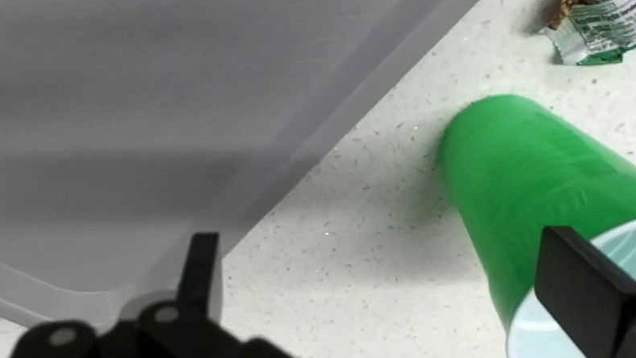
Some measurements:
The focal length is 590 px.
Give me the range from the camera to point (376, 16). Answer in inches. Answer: 10.2
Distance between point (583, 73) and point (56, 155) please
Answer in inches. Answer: 10.1
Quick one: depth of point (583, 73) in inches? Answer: 11.8
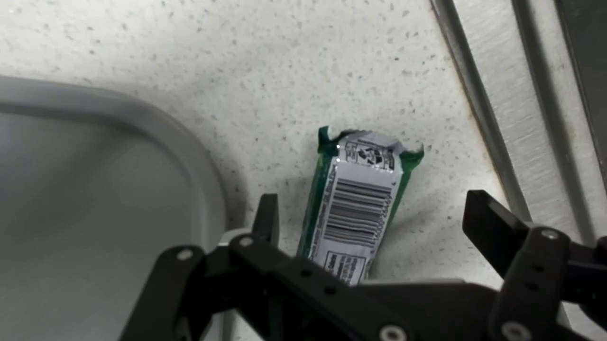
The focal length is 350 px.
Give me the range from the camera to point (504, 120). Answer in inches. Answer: 6.6
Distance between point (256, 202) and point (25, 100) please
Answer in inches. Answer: 4.2
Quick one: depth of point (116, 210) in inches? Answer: 7.1
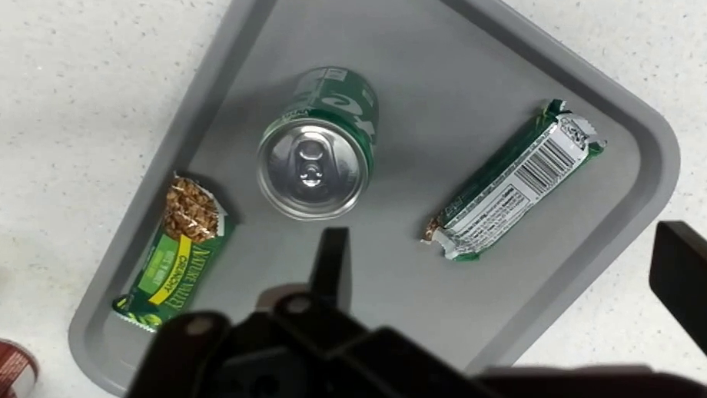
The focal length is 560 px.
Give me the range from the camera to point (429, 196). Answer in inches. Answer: 15.4
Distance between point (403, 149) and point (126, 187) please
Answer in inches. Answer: 7.7
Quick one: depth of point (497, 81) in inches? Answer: 13.7
